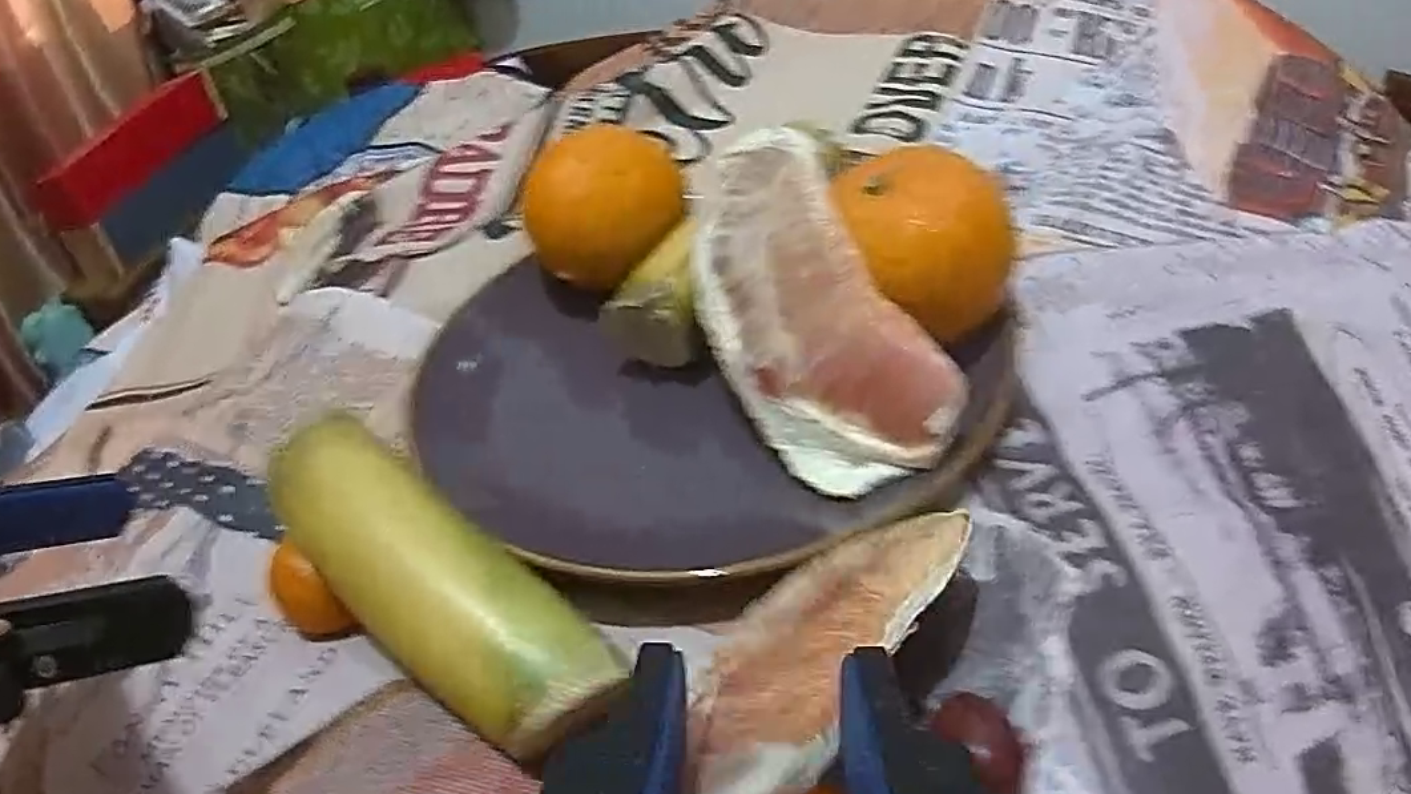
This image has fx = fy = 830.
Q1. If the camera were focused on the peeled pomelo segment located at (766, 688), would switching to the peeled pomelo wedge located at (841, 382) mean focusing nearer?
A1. no

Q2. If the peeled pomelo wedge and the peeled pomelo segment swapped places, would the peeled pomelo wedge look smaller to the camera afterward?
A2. no

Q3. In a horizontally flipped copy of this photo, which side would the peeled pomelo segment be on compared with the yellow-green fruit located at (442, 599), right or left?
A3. left

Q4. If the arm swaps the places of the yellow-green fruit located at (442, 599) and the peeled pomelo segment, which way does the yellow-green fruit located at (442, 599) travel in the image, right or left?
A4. right

